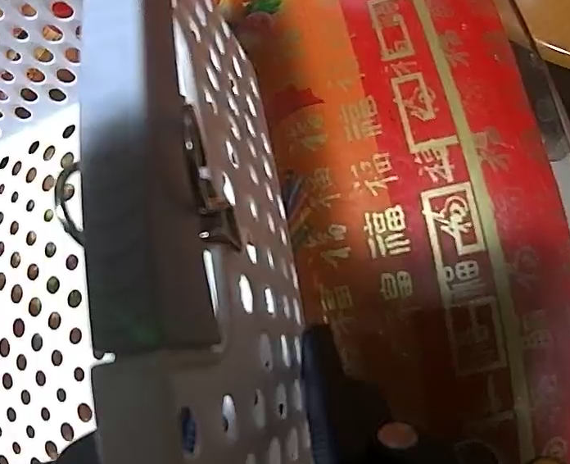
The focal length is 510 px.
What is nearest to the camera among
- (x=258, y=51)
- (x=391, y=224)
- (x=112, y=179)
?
(x=112, y=179)

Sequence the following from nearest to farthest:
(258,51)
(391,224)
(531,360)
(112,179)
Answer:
(112,179) → (531,360) → (391,224) → (258,51)

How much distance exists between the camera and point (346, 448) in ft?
0.268

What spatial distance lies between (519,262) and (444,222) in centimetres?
3.1

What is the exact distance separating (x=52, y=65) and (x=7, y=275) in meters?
0.100

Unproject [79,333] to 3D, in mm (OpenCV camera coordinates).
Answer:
(-86, 43, 196)

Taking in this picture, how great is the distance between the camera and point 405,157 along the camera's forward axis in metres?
0.182

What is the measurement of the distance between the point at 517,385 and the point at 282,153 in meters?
0.124

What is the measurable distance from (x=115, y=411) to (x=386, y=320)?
13.3 centimetres

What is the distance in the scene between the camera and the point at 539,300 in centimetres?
15.8

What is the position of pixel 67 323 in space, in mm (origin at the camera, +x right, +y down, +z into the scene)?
(-92, 40, 198)

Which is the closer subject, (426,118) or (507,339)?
(507,339)

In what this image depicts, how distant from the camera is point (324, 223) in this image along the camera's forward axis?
0.612ft

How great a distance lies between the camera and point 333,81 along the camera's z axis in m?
0.198

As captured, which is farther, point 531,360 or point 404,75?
point 404,75

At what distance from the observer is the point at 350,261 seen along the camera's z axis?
181 mm

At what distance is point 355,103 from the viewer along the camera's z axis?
19.3cm

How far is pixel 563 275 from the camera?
0.516ft

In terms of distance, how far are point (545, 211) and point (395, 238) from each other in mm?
56

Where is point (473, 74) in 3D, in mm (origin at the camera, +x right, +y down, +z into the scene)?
(75, -61, 181)

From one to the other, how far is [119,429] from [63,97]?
7.91 inches

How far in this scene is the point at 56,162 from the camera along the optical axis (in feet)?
0.711

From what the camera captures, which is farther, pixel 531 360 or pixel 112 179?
pixel 531 360
